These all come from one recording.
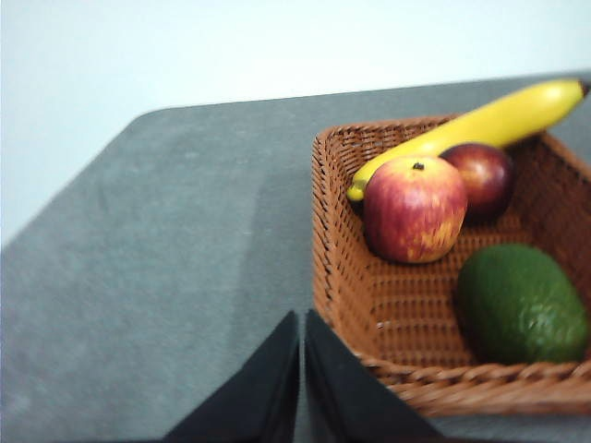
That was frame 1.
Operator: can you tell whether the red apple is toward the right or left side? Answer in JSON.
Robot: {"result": "right"}
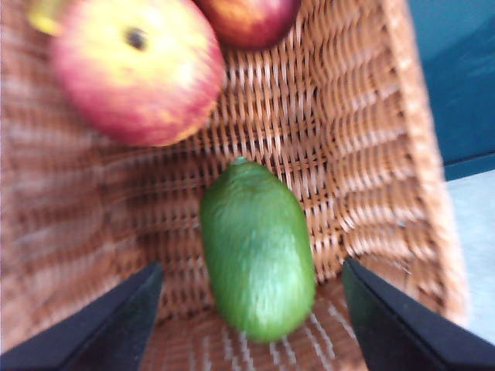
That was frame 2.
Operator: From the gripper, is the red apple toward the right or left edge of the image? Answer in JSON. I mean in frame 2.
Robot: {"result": "left"}
